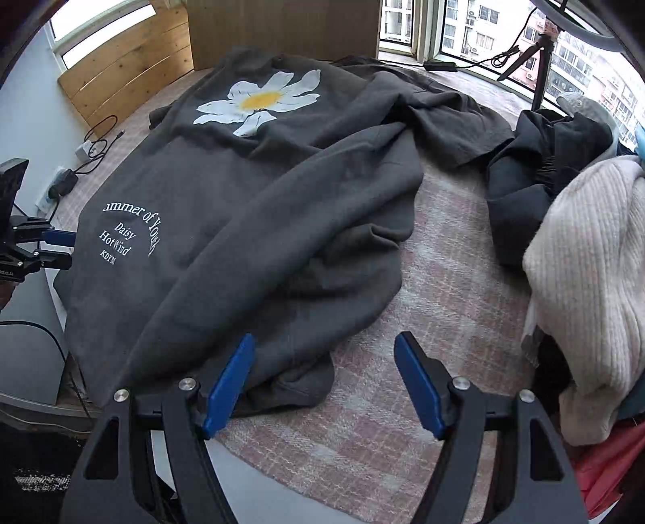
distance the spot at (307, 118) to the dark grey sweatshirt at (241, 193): 118 mm
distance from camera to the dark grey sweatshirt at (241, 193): 210 mm
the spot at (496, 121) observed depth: 213 mm
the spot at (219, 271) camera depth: 129 mm
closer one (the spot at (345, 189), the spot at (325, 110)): The spot at (345, 189)
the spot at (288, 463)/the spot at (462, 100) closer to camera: The spot at (288, 463)
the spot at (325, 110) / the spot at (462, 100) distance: 178 mm
